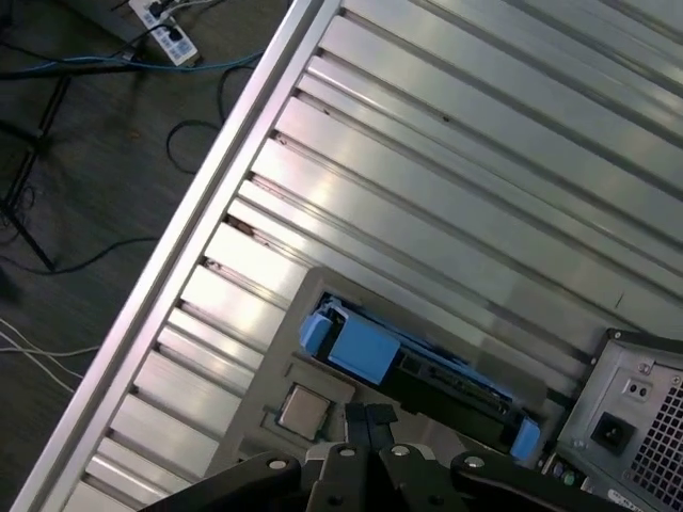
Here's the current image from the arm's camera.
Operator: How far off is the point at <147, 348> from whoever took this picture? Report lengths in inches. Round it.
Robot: approximately 14 inches
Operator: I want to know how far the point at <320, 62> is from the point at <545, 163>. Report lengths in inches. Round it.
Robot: approximately 8 inches
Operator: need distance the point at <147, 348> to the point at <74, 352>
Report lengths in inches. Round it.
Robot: approximately 41 inches
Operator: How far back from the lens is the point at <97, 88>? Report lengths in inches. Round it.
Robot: approximately 47 inches
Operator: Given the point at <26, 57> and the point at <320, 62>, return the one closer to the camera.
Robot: the point at <320, 62>
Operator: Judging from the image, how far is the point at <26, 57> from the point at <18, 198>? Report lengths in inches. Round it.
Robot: approximately 15 inches
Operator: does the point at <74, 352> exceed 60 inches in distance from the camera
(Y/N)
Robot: N
